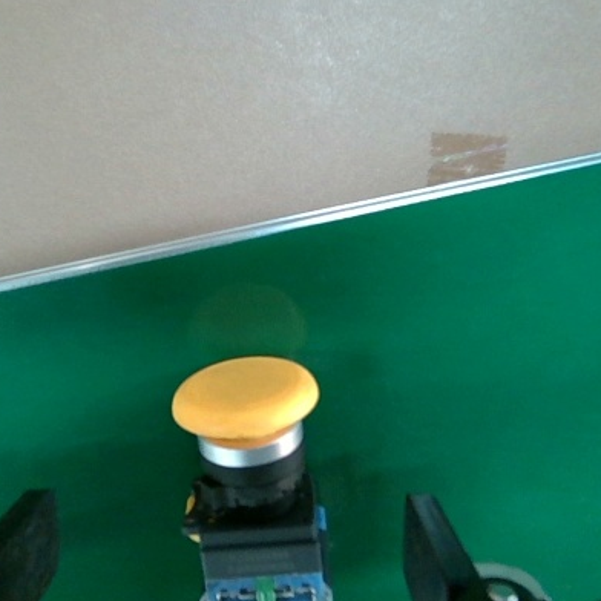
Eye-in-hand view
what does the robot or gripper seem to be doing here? reaching to pick something up
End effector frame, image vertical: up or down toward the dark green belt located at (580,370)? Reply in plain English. Aiming the end effector at the dark green belt located at (580,370) requires, in the camera image, a move up.
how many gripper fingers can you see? there are two gripper fingers in view.
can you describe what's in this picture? a push button with a rounded yellow-orange cap, a silver ring and a black and blue body is on a smooth green surface. dark gripper fingers poke in at the bottom corners, with part of a grey, ring-like object by the right one. a metal strip runs along the far edge of the green, with a plain beige-brown area beyond it.
